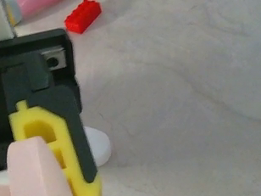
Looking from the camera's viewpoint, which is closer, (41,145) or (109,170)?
(41,145)

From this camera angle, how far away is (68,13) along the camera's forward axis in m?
0.59

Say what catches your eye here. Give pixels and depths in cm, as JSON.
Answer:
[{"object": "white case", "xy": [98, 145], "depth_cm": 36.8}]

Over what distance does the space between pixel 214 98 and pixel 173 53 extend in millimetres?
99

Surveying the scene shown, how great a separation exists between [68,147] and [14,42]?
6.7cm

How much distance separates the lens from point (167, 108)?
1.392 ft

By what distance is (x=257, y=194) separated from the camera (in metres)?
0.34

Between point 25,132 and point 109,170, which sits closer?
point 25,132

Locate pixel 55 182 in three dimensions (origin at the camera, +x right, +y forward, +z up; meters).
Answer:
(-0.018, 0.076, -0.020)

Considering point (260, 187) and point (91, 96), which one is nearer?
point (260, 187)

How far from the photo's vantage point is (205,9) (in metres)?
0.54

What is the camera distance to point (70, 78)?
0.18 m

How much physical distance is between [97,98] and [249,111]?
190mm

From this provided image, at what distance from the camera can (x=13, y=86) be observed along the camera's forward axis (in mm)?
128

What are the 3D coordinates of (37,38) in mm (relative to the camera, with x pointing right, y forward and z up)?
(-46, 162, 29)

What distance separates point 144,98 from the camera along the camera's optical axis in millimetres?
440

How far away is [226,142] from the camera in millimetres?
382

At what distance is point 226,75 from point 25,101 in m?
0.36
